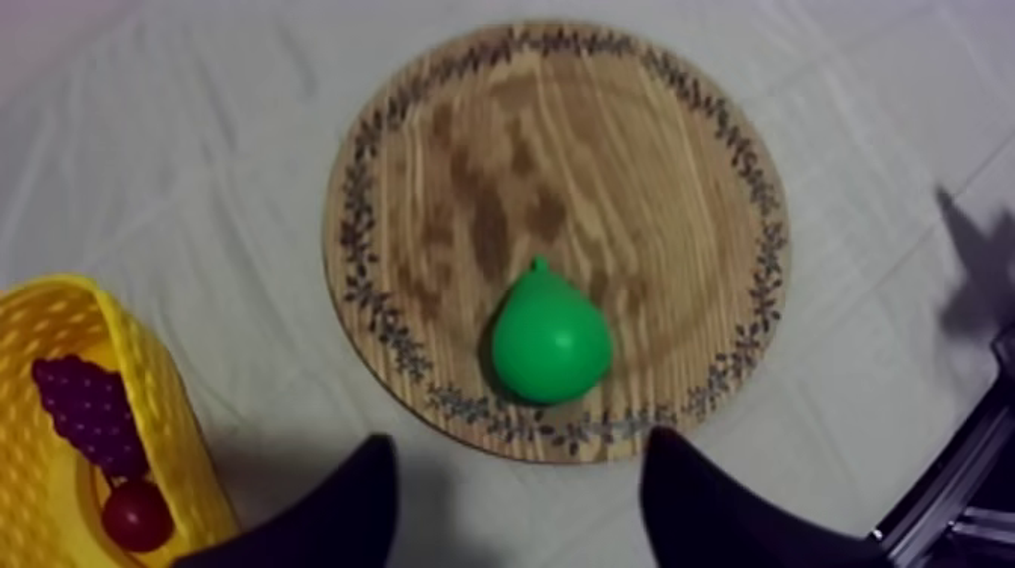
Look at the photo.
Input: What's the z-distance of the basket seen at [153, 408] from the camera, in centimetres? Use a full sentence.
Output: Looking through the camera, the basket seen at [153, 408] is about 26.2 cm away.
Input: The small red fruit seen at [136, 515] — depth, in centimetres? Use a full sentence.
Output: Along the camera's viewing axis, the small red fruit seen at [136, 515] is 30.8 cm out.
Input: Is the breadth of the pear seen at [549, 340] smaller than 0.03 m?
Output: no
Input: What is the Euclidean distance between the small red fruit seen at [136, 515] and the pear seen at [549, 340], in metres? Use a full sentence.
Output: The distance from the small red fruit seen at [136, 515] to the pear seen at [549, 340] is 0.294 m.
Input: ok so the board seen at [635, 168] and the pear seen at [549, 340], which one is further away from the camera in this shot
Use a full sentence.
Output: From the camera's viewpoint, the farther of the board seen at [635, 168] and the pear seen at [549, 340] is the board.
